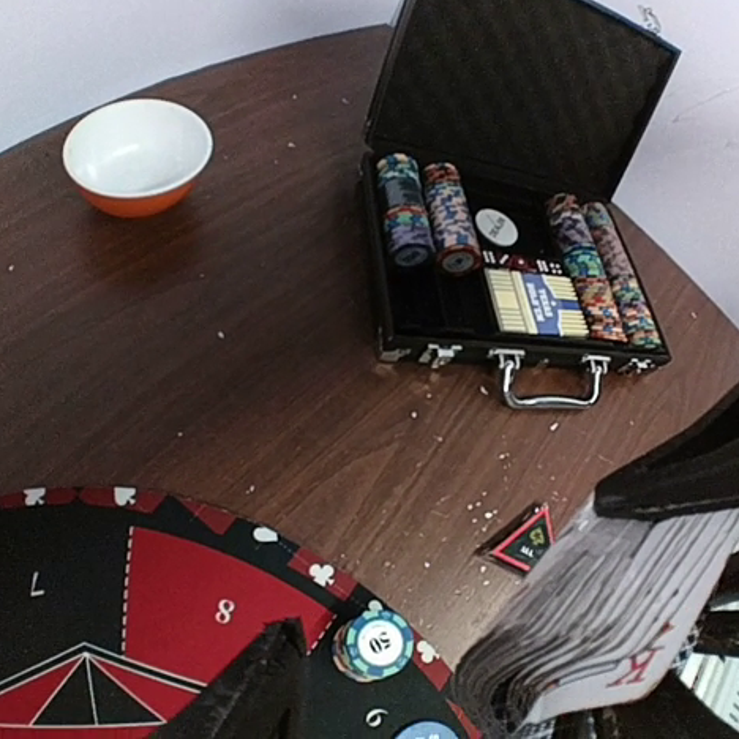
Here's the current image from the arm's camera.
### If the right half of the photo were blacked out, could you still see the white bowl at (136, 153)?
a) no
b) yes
b)

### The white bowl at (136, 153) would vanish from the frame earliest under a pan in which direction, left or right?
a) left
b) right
b)

